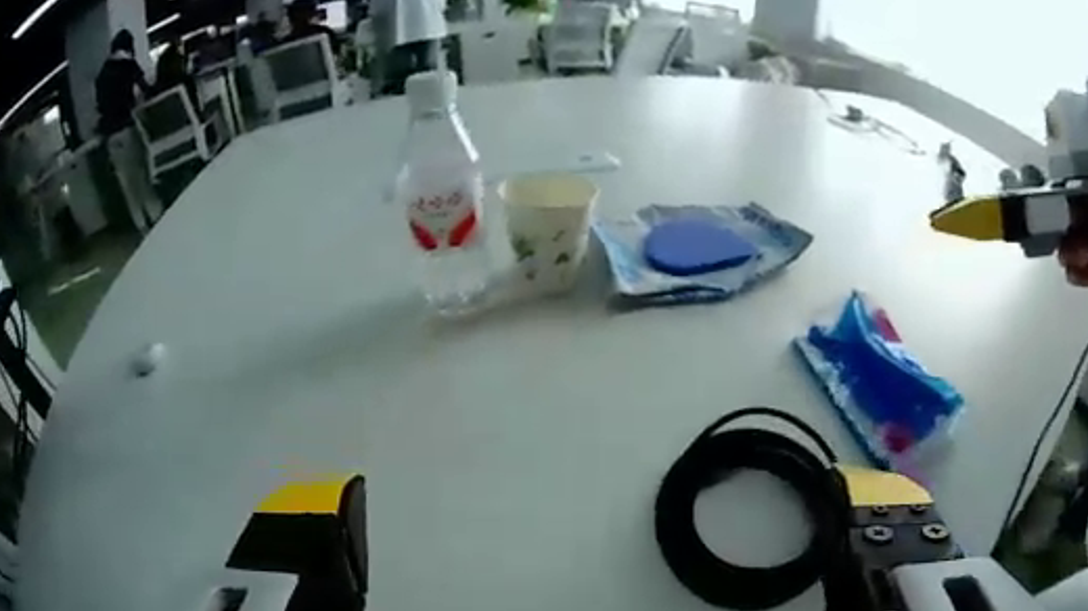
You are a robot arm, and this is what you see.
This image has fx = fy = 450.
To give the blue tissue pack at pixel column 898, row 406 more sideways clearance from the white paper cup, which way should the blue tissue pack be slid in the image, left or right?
right
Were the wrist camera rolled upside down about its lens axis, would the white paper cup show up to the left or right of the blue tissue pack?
right
